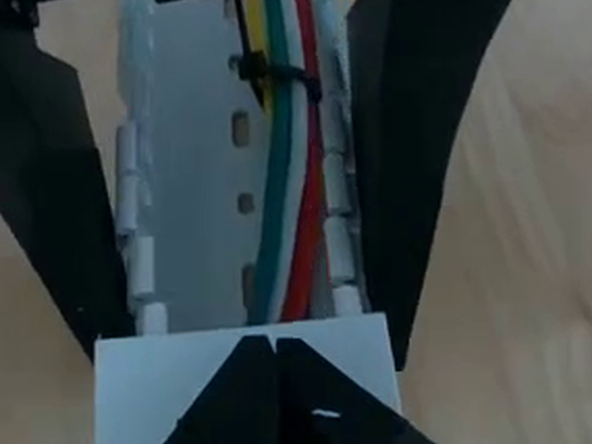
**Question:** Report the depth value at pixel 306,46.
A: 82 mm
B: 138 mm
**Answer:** B

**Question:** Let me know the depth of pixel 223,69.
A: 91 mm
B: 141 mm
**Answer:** B

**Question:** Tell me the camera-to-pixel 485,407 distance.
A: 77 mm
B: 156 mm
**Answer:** B

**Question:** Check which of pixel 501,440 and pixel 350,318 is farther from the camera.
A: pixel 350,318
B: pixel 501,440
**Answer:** B

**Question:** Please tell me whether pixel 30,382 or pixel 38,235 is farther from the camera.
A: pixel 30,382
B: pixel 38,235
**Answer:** A

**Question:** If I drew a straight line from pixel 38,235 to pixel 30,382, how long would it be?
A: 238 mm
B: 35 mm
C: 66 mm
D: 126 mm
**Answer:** C

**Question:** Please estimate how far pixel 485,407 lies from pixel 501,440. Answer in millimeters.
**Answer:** 8 mm.

